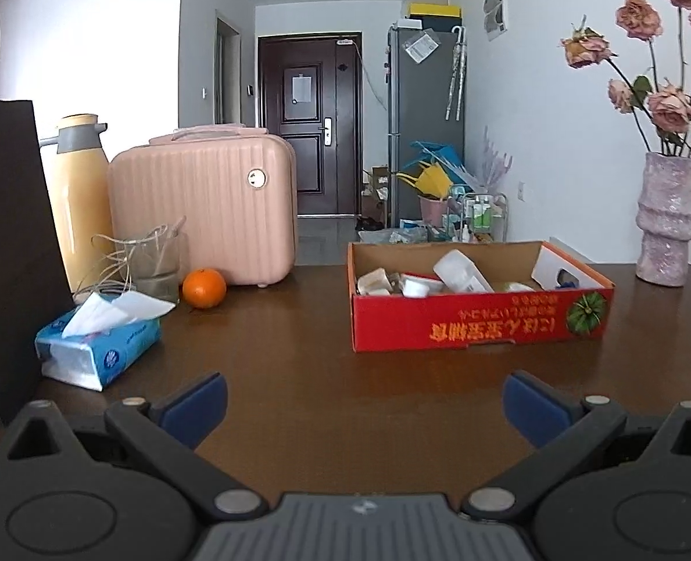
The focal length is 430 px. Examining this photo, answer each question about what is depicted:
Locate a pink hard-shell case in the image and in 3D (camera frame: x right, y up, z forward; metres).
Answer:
(201, 212), at (-0.219, 0.101, 0.629)

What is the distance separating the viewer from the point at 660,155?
0.588 metres

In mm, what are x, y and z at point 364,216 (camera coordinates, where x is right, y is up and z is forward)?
(195, 675, 4586)

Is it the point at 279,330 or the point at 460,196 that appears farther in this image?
the point at 460,196

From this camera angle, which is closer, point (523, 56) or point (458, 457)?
point (458, 457)

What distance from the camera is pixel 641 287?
2.112ft

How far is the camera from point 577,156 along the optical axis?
1380 millimetres

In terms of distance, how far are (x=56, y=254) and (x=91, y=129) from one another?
279 mm

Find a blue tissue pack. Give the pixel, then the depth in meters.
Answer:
[99, 342], 0.397 meters

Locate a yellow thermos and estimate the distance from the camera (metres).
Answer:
(78, 195), 0.620 metres

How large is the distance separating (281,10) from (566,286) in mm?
4797

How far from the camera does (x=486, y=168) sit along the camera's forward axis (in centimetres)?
251.2

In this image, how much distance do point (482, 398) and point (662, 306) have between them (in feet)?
1.376

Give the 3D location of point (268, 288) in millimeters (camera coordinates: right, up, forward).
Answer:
(-123, -13, 684)

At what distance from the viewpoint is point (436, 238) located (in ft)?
8.770

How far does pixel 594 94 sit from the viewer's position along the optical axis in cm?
120.2

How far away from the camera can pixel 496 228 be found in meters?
2.180

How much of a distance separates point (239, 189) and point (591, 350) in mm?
526

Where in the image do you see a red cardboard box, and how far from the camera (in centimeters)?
[479, 326], 47.3 centimeters

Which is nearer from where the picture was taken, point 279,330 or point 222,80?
point 279,330

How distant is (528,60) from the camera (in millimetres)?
1709
